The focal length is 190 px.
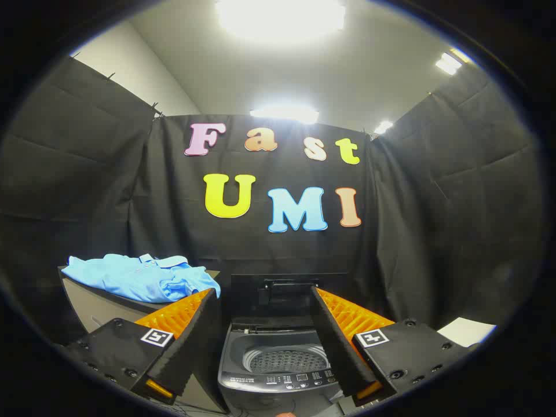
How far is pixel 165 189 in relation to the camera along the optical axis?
98.4 centimetres

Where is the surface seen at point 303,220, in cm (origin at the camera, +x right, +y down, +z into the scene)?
(14.8, 8.3, 110.3)

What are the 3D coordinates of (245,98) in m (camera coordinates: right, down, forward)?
(-0.431, -1.780, 2.202)

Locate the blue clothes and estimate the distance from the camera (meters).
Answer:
(142, 277), 0.308 meters

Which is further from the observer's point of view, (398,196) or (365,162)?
(365,162)

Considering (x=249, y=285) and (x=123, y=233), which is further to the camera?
(x=123, y=233)

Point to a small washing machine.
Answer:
(278, 370)

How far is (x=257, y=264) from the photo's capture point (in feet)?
3.311

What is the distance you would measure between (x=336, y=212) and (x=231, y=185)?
681mm

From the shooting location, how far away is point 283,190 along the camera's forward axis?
114.2 centimetres

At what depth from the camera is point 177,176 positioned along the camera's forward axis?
1.028m

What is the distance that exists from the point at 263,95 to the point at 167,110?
4.356 feet

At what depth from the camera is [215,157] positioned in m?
1.152

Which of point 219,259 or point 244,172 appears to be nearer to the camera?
point 219,259

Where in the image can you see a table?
[92,301]

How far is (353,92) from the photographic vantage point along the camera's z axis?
76.44 inches

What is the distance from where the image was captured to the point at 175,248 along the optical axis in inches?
37.39

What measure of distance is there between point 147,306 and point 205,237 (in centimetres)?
81.4

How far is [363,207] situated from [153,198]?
4.406 feet

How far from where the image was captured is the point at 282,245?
1051 mm
